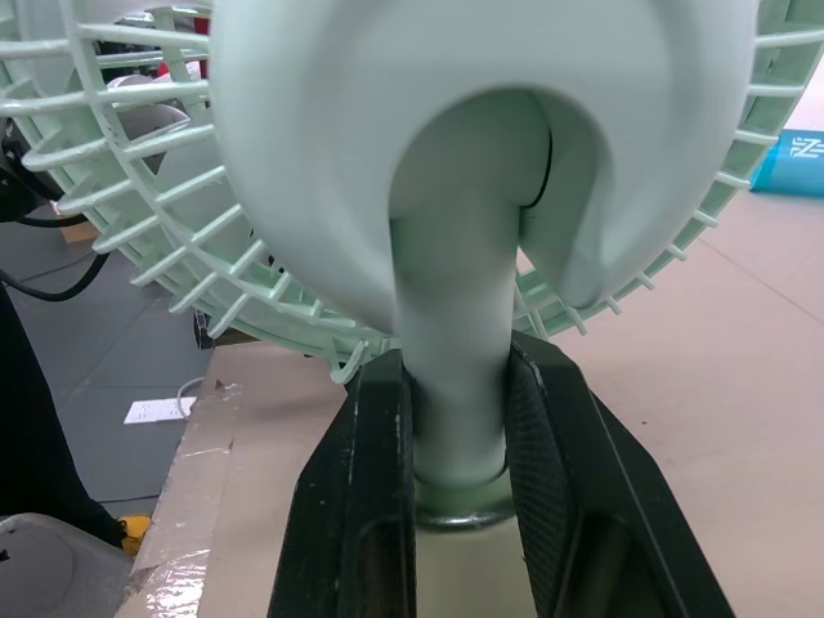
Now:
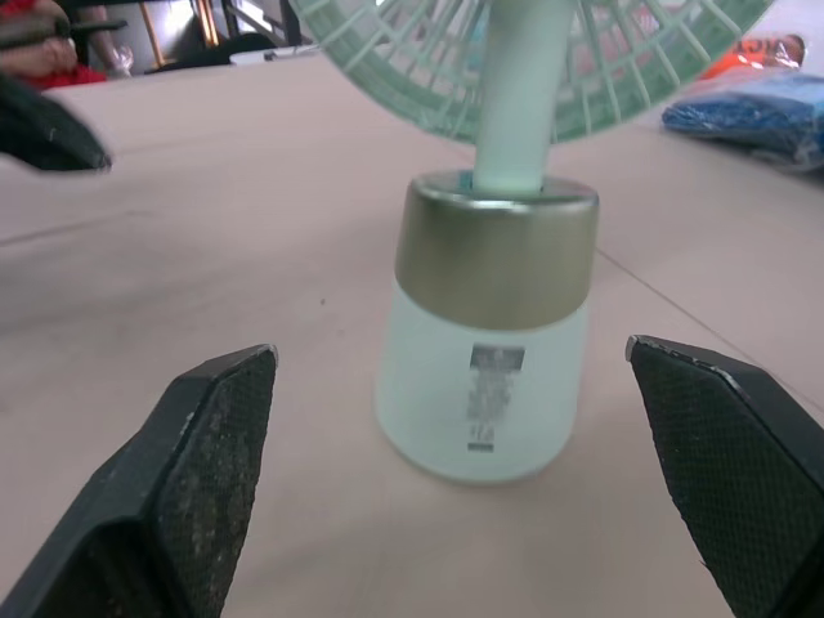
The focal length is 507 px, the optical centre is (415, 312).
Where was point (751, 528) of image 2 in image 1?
on the gripper
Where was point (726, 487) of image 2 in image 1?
on the gripper
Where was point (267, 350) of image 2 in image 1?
on the gripper
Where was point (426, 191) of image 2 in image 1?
moved
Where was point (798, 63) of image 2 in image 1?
out of view
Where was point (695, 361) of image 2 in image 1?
on the gripper
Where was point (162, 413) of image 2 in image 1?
on the gripper
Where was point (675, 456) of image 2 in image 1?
on the gripper
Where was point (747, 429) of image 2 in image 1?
on the gripper
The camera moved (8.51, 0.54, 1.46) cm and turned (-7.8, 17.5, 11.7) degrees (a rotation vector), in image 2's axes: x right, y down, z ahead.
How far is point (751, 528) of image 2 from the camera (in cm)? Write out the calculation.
Same point in image 1: it moves with the camera, so can't triangulate
Depth ~ 6.6 cm
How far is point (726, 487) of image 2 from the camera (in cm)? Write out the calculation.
Same point in image 1: it moves with the camera, so can't triangulate
Depth ~ 7.0 cm
